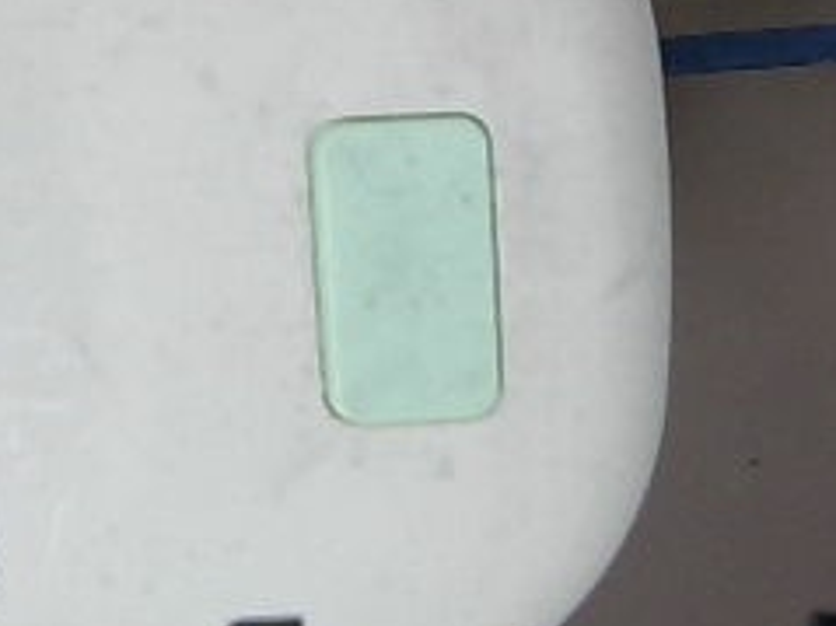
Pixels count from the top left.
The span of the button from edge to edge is 25 millimeters.
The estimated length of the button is 44 millimeters.
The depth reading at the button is 226 millimeters.
